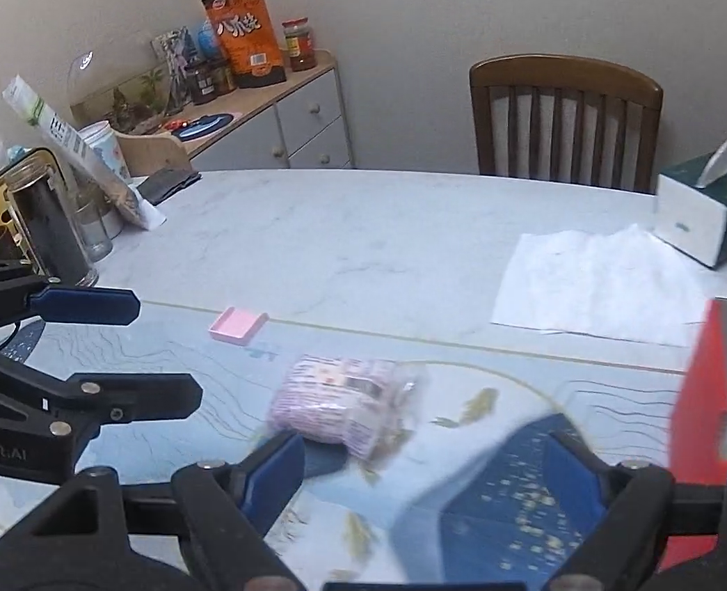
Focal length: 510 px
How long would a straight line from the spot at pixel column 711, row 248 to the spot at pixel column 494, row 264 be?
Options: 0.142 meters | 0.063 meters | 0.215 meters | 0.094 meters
0.215 meters

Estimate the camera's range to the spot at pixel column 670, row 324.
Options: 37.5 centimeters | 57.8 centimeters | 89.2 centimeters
37.5 centimeters

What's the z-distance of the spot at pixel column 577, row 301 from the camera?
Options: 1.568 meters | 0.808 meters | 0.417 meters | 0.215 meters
0.417 meters

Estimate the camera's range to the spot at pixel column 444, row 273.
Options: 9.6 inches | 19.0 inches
19.0 inches

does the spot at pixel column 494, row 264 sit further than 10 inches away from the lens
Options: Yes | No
Yes

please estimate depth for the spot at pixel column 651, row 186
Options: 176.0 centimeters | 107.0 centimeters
107.0 centimeters

